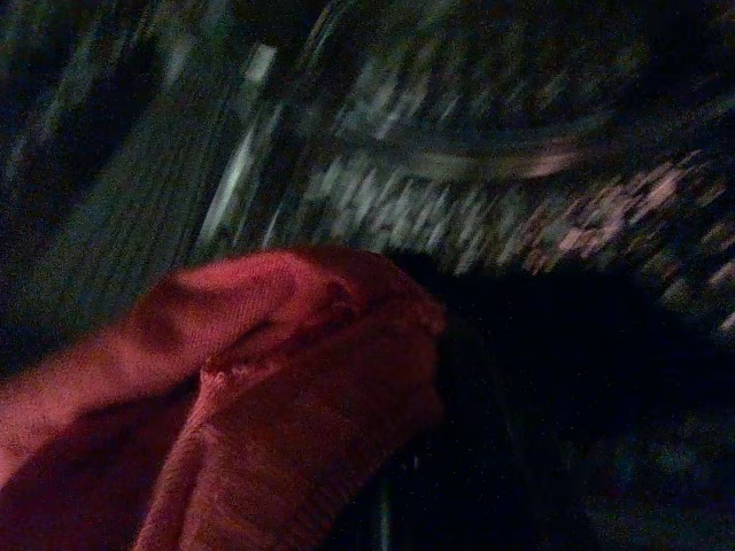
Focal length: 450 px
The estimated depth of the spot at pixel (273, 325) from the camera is 10.1 cm.
